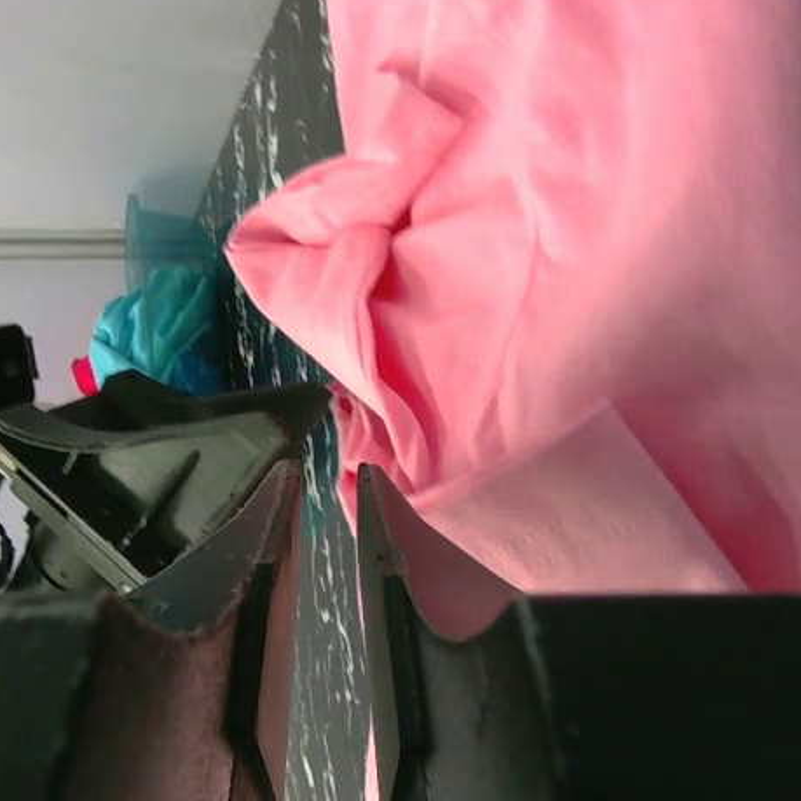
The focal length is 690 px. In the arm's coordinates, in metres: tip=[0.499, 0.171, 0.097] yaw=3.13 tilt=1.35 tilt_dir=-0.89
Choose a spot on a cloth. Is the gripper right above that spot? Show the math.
Cloth: at (566, 278)
Where the gripper would land: (441, 471)
Error right in the picture ≈ 0.002 m
Error up in the picture ≈ 0.045 m
Picture right, in the arm's axes = (cos(yaw), sin(yaw)) = (cos(3.13), sin(3.13)) = (-1.000, 0.012)
Picture up, in the arm's axes = (-sin(yaw), cos(yaw)) = (-0.012, -1.000)
Move = error right * picture right + error up * picture up = 0.002 * (-1.000, 0.012) + 0.045 * (-0.012, -1.000) = (-0.003, -0.045) m
Goal = tip + move = (0.499, 0.171) + (-0.003, -0.045) = (0.496, 0.126) m
Distance to move = sqrt((-0.003)^2 + (-0.045)^2) = 0.045 m
Lined up (within 0.02 m)? 0.045 >= 0.02, so no
